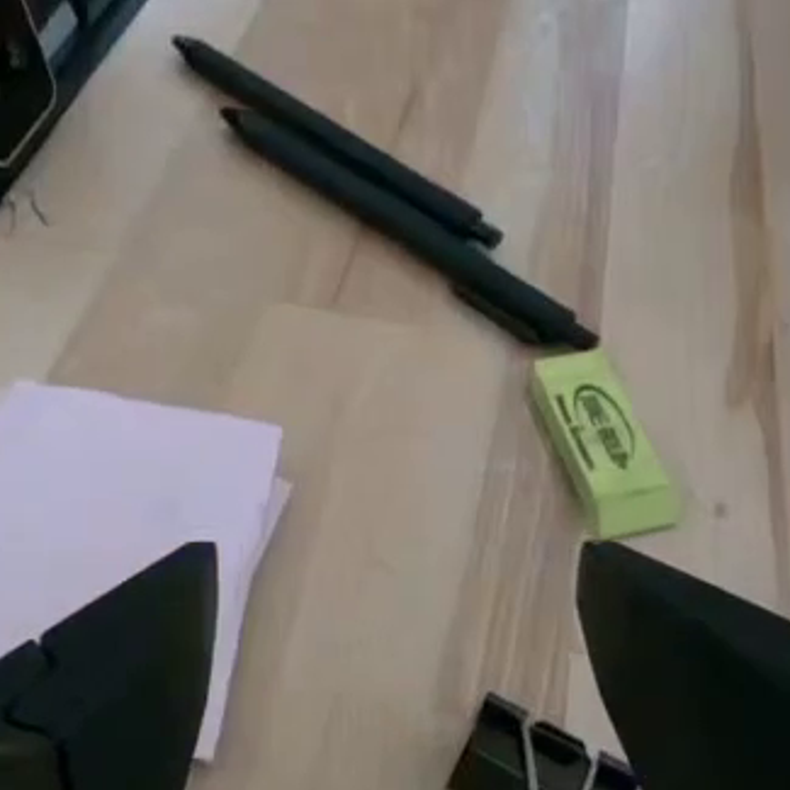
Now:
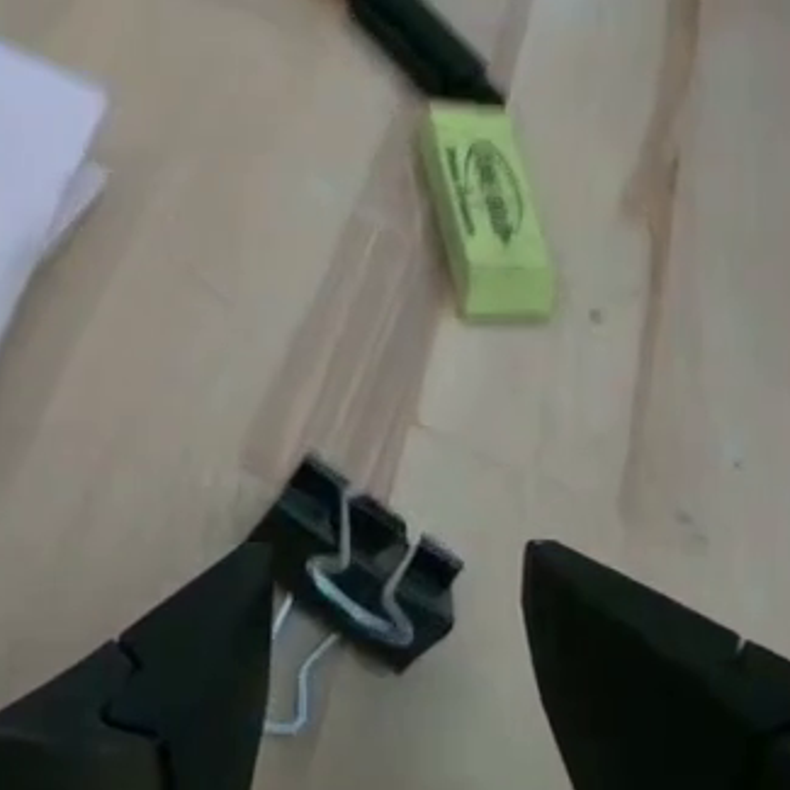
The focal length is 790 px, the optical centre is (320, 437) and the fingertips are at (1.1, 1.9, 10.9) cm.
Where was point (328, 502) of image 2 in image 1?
[514, 734]
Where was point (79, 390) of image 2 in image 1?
[300, 667]
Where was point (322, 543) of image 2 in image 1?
[513, 779]
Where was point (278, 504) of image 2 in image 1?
[470, 744]
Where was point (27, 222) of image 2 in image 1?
[244, 545]
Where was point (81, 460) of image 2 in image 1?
[311, 726]
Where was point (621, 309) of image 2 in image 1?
[745, 498]
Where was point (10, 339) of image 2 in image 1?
[245, 635]
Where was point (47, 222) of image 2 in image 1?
[256, 535]
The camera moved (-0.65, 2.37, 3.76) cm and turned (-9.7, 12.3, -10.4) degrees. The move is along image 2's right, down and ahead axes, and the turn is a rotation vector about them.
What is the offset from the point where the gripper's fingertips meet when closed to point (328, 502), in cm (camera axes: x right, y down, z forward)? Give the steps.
In image 1: (514, 734)
Lens distortion: small
With the camera's turn undone = (514, 734) rotated by (9.7, -12.3, 10.4) degrees = (295, 598)
Shift in y = 598 − 502 = 96 px
Pixels from centre = 598 − 437 = 161 px
Depth = (focal length × move down − pixels from centre × move ahead) ÷ shift = (790 × 2.37 − 161 × 3.76) ÷ 96 = (1872.3 − 605.36) ÷ 96 = 1266.94 ÷ 96 = 13.2 cm
Right of the camera = (x − centre x) × depth ÷ focal length = (328 − 320) × 13.2 ÷ 790 = 0.1 cm
Down from the camera = (y − centre y) × depth ÷ focal length = (502 − 437) × 13.2 ÷ 790 = 1.1 cm
From the fingertips = (right, down, depth) − fingertips = (0.1, 1.1, 13.2) − (1.1, 1.9, 10.9) = (-1.0, -0.8, 2.3) cm
If I closed now, would that point be between the fingertips? no
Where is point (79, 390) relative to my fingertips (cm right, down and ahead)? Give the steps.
In image 1: (300, 667)
Lens distortion: small
With the camera's turn undone = (300, 667) rotated by (9.7, -12.3, 10.4) degrees = (101, 510)
Shift in y = 510 − 390 = 120 px
Pixels from centre = 510 − 437 = 73 px
Depth = (focal length × move down − pixels from centre × move ahead) ÷ shift = (790 × 2.37 − 73 × 3.76) ÷ 120 = (1872.3 − 274.48) ÷ 120 = 1597.82 ÷ 120 = 13.3 cm
Right of the camera = (x − centre x) × depth ÷ focal length = (79 − 320) × 13.3 ÷ 790 = -4.1 cm
Down from the camera = (y − centre y) × depth ÷ focal length = (390 − 437) × 13.3 ÷ 790 = -0.8 cm
From the fingertips = (right, down, depth) − fingertips = (-4.1, -0.8, 13.3) − (1.1, 1.9, 10.9) = (-5.2, -2.7, 2.4) cm
If I closed now, would that point be between the fingertips? no
